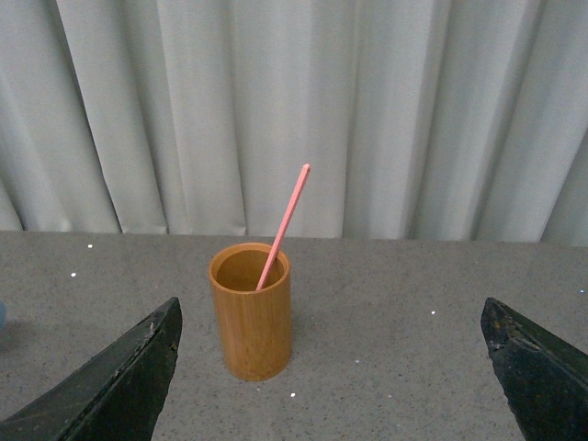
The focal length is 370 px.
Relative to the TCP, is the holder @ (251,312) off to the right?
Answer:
Nope
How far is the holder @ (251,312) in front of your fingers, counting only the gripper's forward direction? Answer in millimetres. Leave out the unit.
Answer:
181
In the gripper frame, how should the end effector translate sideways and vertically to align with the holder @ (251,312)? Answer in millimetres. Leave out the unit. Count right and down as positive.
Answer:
-49, 175
